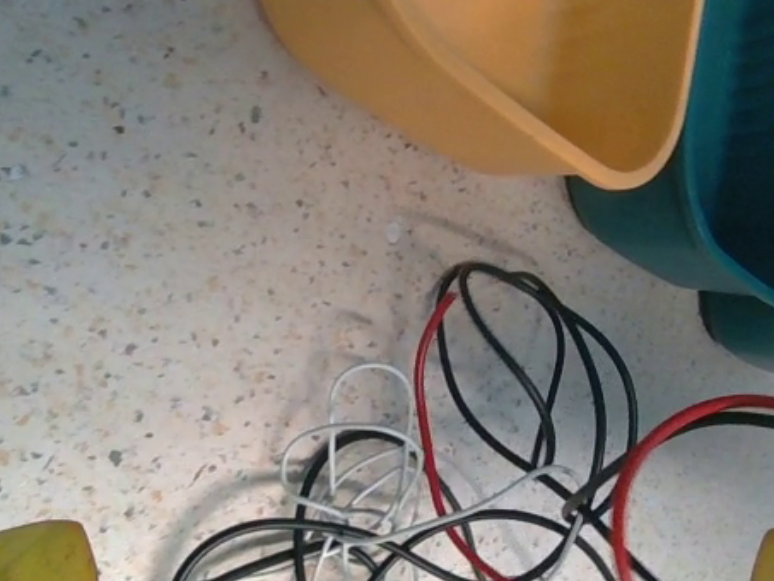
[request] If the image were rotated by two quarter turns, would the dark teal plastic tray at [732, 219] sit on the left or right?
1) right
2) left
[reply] 2
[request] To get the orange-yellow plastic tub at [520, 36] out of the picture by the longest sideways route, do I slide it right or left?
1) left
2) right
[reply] 1
